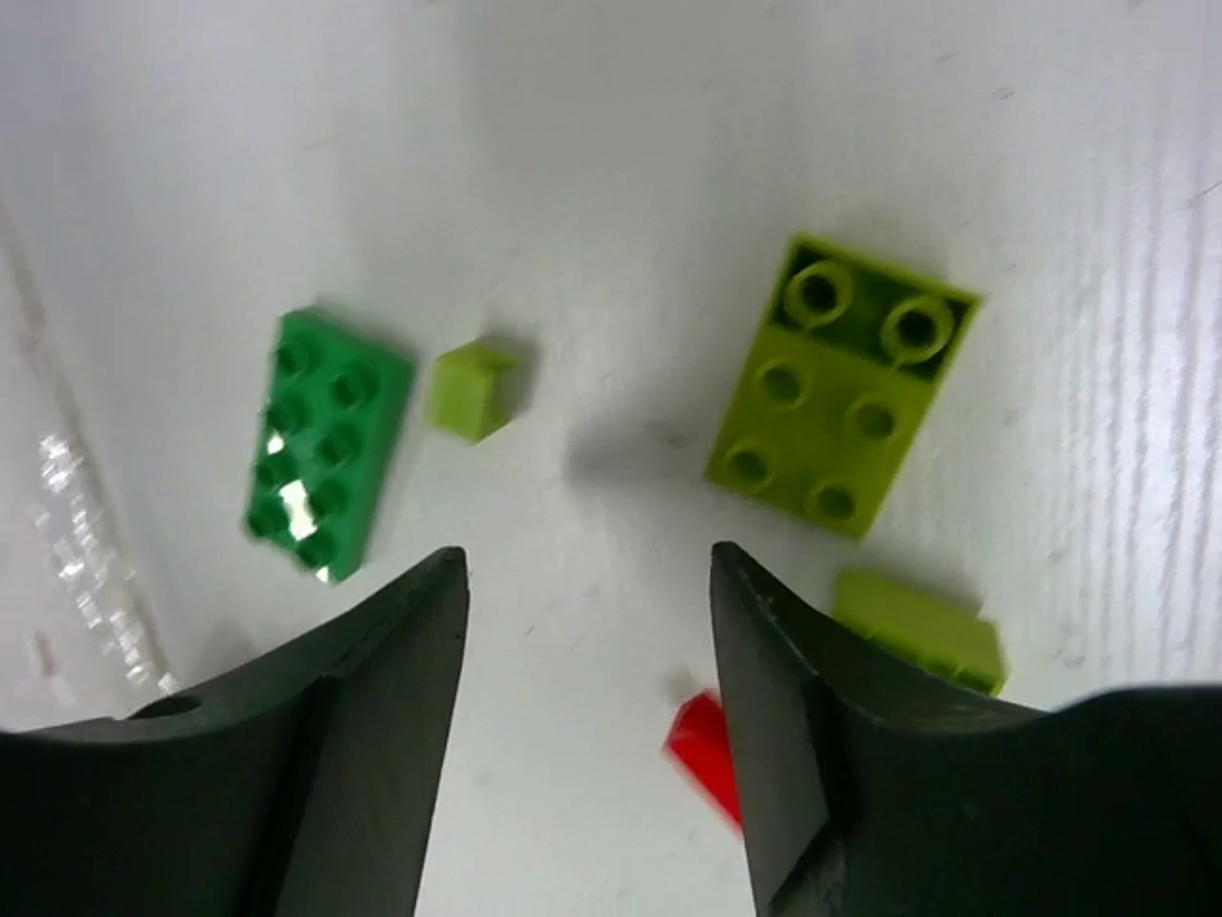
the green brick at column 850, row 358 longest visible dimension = 1.8 inches
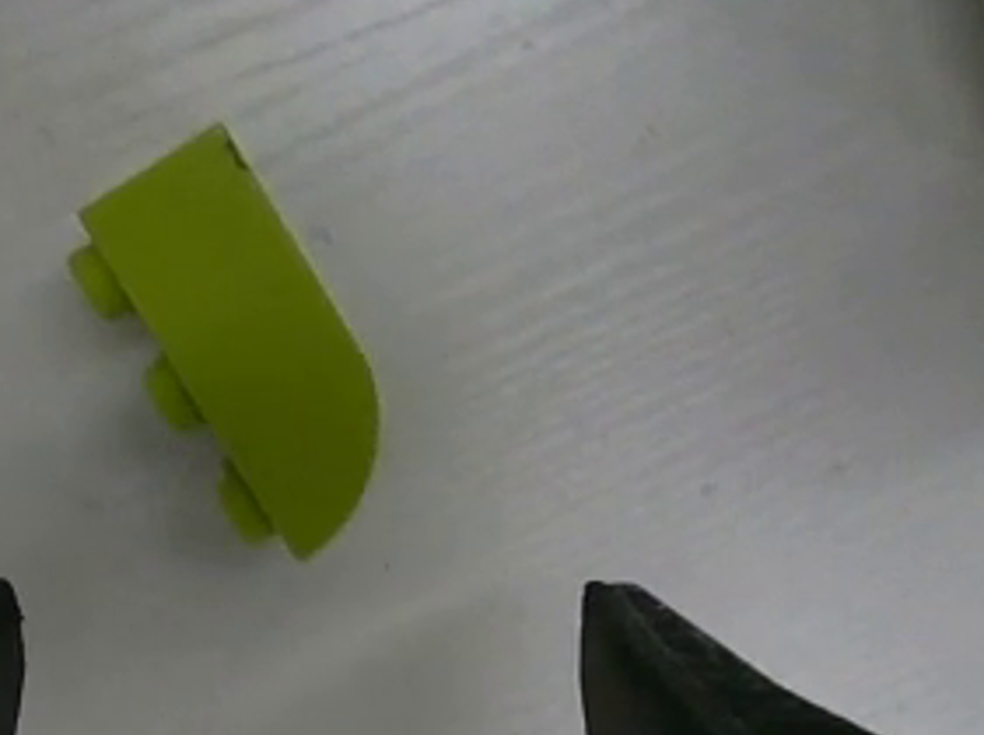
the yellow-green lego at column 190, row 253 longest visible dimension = 1.8 inches
